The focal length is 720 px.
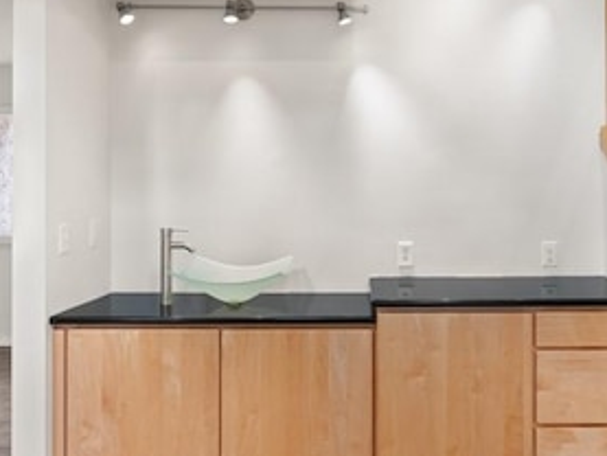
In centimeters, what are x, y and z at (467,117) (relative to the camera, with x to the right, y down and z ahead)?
(87, -58, 370)

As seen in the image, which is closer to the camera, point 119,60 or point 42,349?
point 42,349

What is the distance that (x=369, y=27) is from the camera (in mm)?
3742

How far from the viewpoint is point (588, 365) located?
3.02 meters

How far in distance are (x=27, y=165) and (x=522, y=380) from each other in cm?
230

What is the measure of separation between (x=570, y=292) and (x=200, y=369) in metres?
1.68

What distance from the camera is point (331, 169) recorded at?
3.82 meters

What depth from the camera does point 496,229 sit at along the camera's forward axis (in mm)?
3717

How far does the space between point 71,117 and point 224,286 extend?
1045 mm

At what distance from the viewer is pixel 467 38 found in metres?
3.68

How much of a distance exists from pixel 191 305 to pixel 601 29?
2.50 metres

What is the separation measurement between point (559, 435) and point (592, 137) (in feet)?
5.01

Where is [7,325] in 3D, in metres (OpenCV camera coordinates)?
(-2.69, 0.88, 7.22)

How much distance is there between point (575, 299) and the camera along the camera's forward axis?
3.02 m

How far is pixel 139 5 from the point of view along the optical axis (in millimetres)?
3851

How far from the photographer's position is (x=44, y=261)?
3.27 metres

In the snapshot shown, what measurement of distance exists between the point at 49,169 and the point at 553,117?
2.43 meters

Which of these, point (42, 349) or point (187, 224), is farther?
point (187, 224)

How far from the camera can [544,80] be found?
3635 mm

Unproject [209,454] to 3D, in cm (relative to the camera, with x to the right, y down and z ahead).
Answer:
(-39, 97, 328)

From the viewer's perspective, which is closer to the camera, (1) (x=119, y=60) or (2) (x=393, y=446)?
(2) (x=393, y=446)
